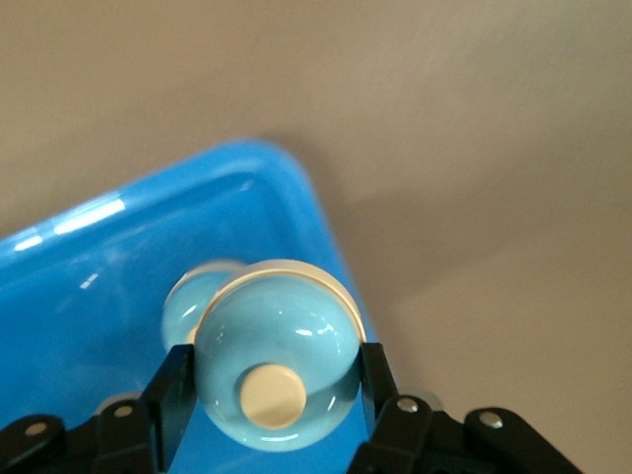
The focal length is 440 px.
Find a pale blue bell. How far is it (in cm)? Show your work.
Pixel: (271, 372)
Edges: (280, 260), (280, 450)
Size in pixels = 450 − 260 = 190 px
Physical size ≈ 6.0 cm
Distance from the camera = focal length × physical size ÷ size in pixels = 440 × 6.0 ÷ 190 = 13.9 cm
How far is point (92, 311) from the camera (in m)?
0.27
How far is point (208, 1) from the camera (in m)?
0.25
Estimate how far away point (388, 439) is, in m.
0.10
